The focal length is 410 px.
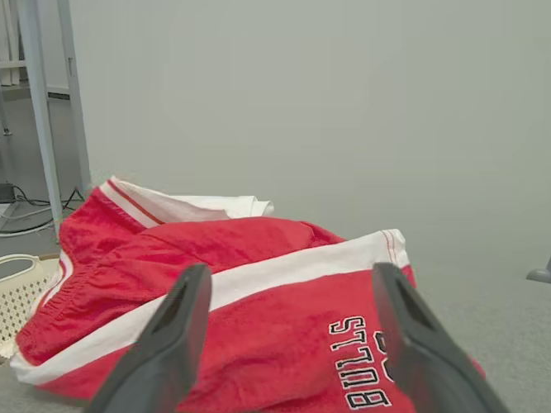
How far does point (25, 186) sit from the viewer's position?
5.399 feet

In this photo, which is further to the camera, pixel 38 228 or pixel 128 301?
pixel 38 228

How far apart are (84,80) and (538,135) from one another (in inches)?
33.61

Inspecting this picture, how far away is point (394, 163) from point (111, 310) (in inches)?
22.66

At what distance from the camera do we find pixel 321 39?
0.696m

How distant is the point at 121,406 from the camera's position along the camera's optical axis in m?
0.066

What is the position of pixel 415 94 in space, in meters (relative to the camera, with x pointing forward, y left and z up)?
(0.677, -0.233, 0.185)

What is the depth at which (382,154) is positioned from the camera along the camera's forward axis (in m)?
0.725

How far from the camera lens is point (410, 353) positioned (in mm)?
75

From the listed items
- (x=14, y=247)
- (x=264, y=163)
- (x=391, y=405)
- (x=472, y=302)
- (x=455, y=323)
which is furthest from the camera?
(x=14, y=247)

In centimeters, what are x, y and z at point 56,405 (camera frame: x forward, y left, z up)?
(24.7, 13.8, -12.5)

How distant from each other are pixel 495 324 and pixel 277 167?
1.748 feet

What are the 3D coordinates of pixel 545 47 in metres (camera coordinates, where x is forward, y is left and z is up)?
(0.598, -0.405, 0.240)

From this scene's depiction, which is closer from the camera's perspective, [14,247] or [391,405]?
[391,405]

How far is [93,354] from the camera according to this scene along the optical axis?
0.814 ft

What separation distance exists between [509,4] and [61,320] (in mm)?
697

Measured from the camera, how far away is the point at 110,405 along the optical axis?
0.216ft

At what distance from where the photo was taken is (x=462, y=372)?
67 mm

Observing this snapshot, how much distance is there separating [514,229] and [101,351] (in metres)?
0.698

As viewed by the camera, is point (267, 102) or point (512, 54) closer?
point (512, 54)

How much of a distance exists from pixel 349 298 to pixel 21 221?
57.43 inches

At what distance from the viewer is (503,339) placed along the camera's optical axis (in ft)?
1.009

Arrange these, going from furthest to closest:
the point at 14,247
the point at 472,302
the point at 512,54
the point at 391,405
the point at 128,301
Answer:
the point at 14,247 → the point at 512,54 → the point at 472,302 → the point at 128,301 → the point at 391,405
